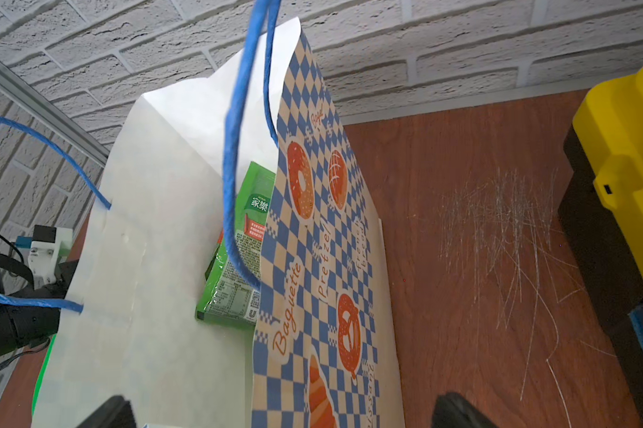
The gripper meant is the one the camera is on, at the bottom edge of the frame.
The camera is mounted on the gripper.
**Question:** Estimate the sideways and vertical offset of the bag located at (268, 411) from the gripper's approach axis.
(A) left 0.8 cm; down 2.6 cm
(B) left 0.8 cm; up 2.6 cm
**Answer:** (A) left 0.8 cm; down 2.6 cm

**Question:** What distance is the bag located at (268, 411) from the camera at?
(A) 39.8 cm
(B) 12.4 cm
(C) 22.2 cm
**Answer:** (B) 12.4 cm

